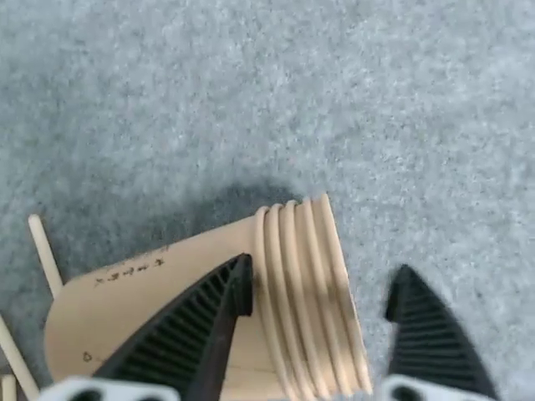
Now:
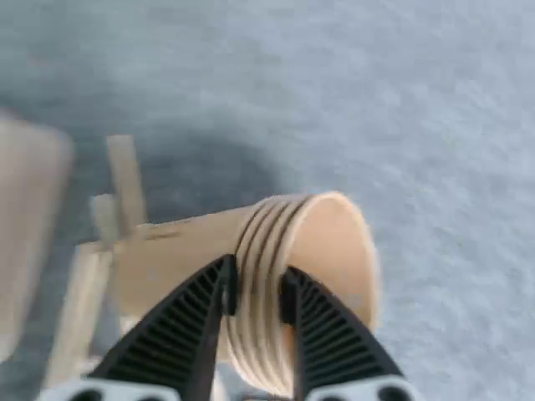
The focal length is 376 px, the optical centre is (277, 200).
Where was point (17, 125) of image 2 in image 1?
out of view
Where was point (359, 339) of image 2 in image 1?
on the gripper
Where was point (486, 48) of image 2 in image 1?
out of view
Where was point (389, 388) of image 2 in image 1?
on the gripper
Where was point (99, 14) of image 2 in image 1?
out of view
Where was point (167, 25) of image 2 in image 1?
out of view
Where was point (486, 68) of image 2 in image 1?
out of view
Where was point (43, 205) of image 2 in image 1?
out of view
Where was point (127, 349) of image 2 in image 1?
on the gripper
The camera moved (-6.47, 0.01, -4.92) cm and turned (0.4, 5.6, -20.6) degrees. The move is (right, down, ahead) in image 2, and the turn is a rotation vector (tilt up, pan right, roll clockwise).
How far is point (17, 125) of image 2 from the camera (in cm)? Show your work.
In image 1: out of view, so can't triangulate
Estimated depth ≈ 20.4 cm
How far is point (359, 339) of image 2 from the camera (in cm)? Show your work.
In image 1: it moves with the camera, so can't triangulate
Estimated depth ≈ 9.1 cm
